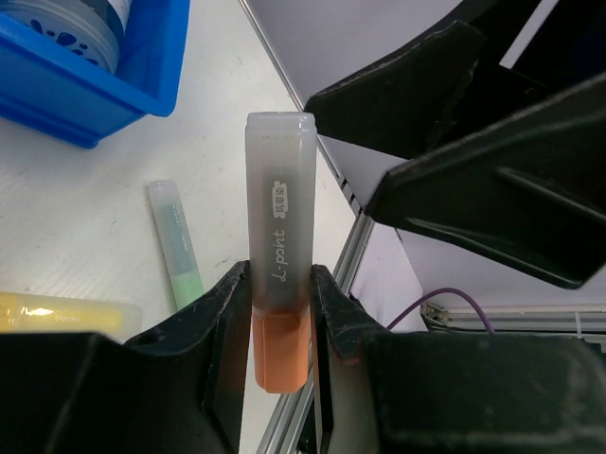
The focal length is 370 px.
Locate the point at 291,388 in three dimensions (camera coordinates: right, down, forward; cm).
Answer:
(-0.2, 6.7, 15.7)

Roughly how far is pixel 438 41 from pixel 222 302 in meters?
0.121

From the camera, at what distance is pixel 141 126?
28.5 cm

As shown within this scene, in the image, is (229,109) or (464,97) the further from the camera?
(229,109)

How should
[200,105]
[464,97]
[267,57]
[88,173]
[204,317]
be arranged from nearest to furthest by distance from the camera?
[204,317], [464,97], [88,173], [200,105], [267,57]

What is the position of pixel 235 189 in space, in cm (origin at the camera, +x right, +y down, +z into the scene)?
(-5.8, -3.9, 35.8)

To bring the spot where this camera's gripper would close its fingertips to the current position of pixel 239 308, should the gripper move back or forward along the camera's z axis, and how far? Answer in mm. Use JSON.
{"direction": "back", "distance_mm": 43}

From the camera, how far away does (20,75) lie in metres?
0.174

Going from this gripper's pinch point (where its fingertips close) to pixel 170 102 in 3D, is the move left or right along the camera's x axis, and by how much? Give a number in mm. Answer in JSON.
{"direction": "left", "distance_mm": 64}

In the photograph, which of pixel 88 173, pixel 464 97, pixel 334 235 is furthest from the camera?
pixel 334 235

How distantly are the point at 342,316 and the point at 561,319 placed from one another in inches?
26.91

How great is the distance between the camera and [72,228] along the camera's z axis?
0.235 meters

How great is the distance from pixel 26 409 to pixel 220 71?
0.378 m

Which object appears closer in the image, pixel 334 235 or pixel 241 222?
pixel 241 222

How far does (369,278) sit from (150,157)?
14.69 inches

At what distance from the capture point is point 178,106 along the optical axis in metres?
0.316

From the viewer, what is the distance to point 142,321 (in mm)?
264

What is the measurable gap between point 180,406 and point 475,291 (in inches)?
28.57

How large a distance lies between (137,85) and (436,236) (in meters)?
0.185

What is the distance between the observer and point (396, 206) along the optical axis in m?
0.096

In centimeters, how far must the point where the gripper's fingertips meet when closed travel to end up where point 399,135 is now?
7.6

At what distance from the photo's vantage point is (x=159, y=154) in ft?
0.966

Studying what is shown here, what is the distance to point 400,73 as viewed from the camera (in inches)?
5.49

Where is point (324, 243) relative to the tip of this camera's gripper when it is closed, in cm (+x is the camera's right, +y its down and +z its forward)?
(4.1, 0.0, 32.5)

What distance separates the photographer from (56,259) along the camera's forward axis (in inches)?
8.84

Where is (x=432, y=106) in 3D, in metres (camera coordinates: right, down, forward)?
(0.056, -0.052, 0.153)

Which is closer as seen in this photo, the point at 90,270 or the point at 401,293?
the point at 90,270
